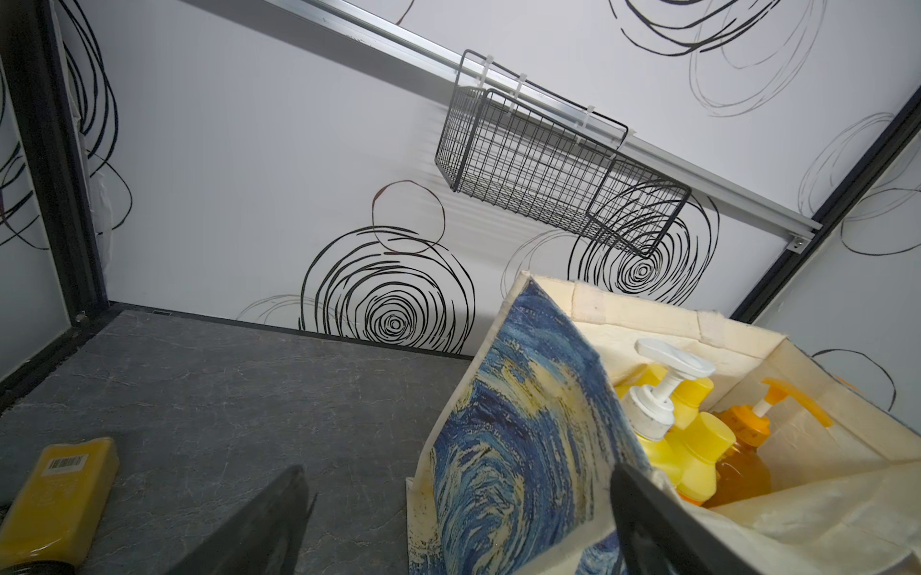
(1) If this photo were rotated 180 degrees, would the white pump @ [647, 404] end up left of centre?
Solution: Yes
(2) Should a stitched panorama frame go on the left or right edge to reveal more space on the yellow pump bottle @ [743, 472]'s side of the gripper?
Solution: Right
